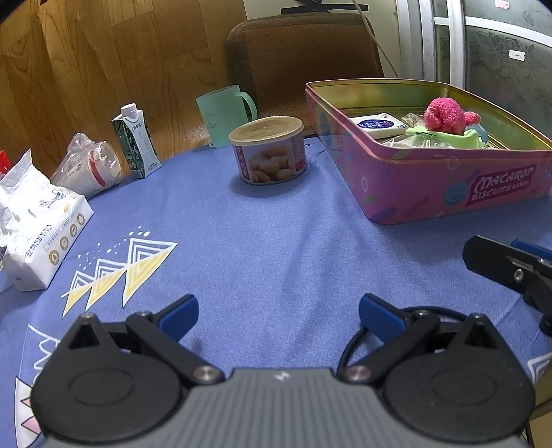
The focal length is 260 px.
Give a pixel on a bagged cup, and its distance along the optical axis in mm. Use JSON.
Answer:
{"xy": [91, 165], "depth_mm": 340}

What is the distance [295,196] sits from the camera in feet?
0.82

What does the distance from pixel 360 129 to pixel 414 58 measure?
592mm

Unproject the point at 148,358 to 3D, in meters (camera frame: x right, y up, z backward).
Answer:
(-0.038, -0.034, -0.059)

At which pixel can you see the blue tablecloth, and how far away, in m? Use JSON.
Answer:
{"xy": [269, 241], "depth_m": 0.206}

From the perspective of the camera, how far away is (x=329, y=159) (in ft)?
0.97

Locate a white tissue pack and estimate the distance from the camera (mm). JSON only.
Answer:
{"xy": [378, 124], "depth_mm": 332}

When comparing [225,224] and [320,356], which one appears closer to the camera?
[320,356]

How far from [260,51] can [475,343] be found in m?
0.54

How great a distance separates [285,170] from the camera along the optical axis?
0.877 ft

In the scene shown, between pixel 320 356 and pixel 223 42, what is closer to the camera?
pixel 320 356

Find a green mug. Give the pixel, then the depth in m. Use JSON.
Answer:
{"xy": [223, 114], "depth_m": 0.386}

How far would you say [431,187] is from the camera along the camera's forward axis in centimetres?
17.8

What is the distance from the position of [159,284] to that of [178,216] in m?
0.09

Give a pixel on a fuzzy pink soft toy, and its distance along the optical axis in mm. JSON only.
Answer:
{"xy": [445, 115], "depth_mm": 225}

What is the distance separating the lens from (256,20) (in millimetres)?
376

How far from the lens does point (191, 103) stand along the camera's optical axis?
0.45 meters

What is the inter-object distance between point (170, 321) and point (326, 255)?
120mm

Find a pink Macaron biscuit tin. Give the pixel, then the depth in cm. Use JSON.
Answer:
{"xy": [431, 186], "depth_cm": 17.6}

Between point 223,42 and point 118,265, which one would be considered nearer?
point 118,265

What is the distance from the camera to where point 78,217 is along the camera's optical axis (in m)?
0.27

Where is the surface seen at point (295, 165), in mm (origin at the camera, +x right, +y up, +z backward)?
(14, 76, -270)

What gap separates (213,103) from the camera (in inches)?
14.65
